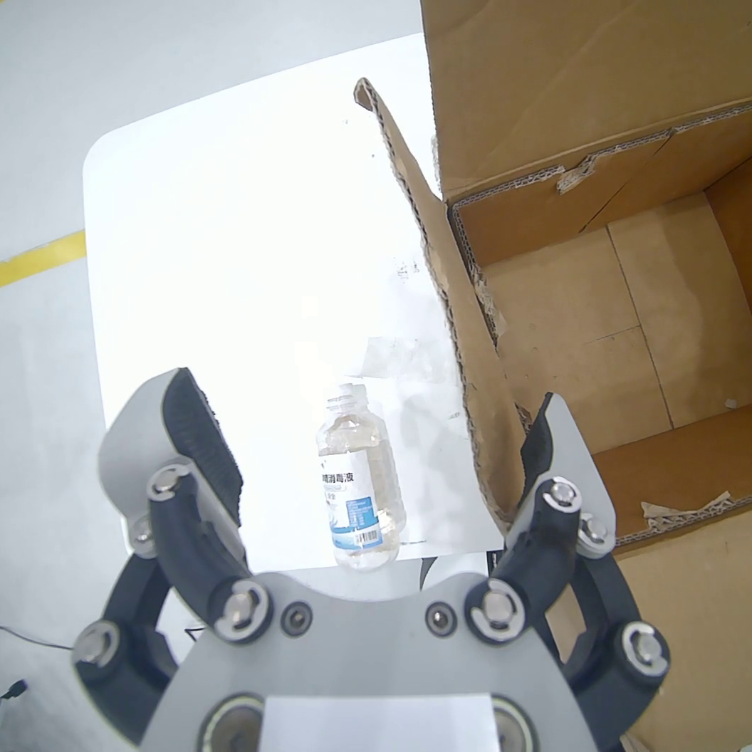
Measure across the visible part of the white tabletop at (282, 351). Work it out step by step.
Actual size ~ 58.5 cm
Endpoints: (242, 84), (315, 566)
Apparent size = sqrt((315 - 242)**2 + (566 - 84)**2) = 487 px
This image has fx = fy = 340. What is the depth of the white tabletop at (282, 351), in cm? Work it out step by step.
Depth = focal length * actual size / apparent size = 340 * 58.5 / 487 = 40.8 cm
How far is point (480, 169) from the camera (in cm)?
20.2
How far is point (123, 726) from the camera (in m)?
0.056
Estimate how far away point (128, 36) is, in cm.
111.4
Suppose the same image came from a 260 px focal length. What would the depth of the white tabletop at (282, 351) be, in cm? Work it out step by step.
Depth = focal length * actual size / apparent size = 260 * 58.5 / 487 = 31.2 cm
